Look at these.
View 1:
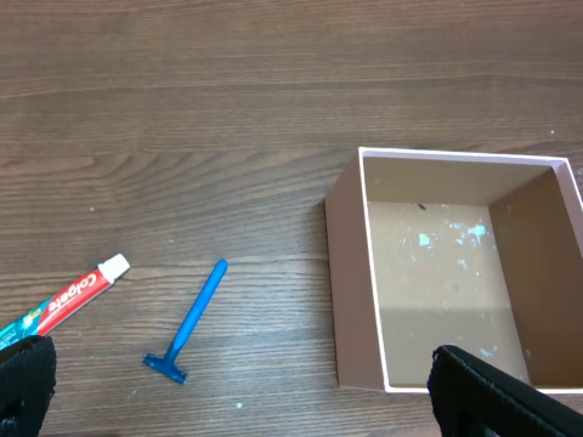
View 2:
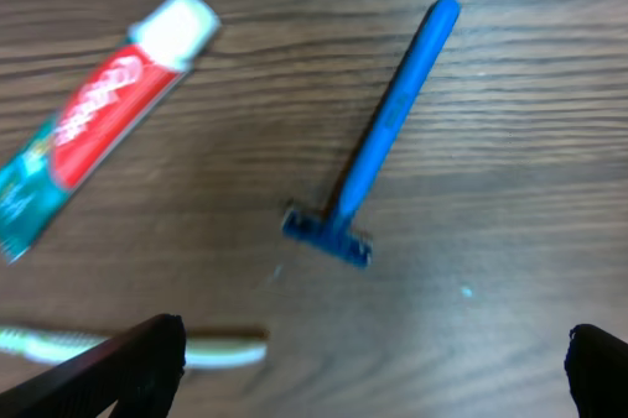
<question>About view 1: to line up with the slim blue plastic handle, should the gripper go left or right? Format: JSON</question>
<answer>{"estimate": "left"}</answer>
